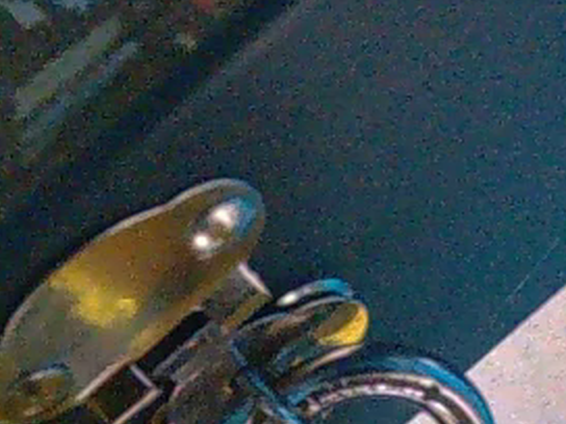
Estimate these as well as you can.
Prompt: Need to know the nearer one: the spot at pixel 544,200 or the spot at pixel 194,246.
[A] the spot at pixel 194,246 [B] the spot at pixel 544,200
Response: A

Prompt: what depth is the spot at pixel 292,84 at
[A] 6.5 centimeters [B] 4.1 centimeters
Response: A

Prompt: distance from camera to the spot at pixel 448,395?
[A] 7.2 centimeters [B] 3.9 centimeters [C] 13.1 centimeters
Response: A

